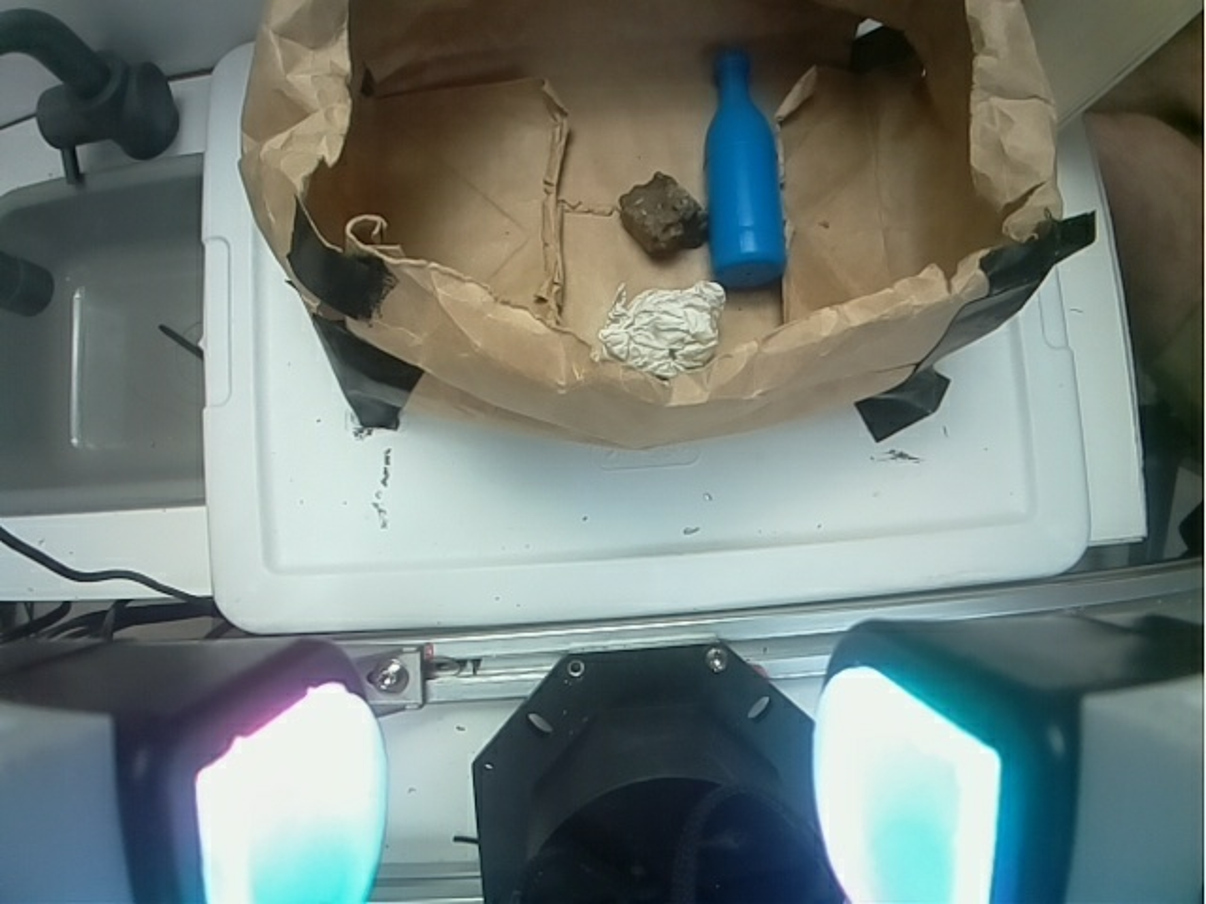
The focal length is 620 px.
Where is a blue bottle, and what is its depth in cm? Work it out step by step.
Position in the image: (739, 151)
Opposite edges: (707, 172), (776, 167)
Size in the image = √((776 - 707)² + (172 - 167)²) = 69 px
Real size ≈ 3.1 cm
Distance = focal length · real size / size in the image = 620 · 3.1 / 69 = 27.9 cm
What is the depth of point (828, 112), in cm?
29.0
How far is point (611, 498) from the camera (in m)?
0.283
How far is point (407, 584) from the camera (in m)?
0.283
